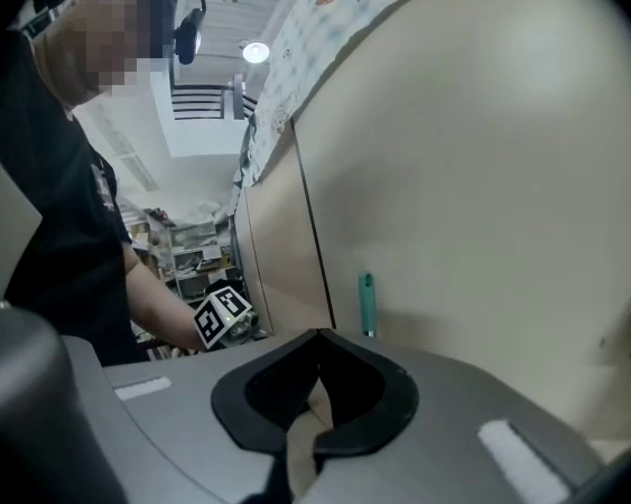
Seen from the camera, of the point at (225, 186) and the point at (383, 266) the further one is the point at (225, 186).
The distance between the camera and the point at (368, 158) comes out to 0.2 m.
When the point at (201, 195) and the point at (389, 131) are compared by distance to the camera, the closer is the point at (389, 131).
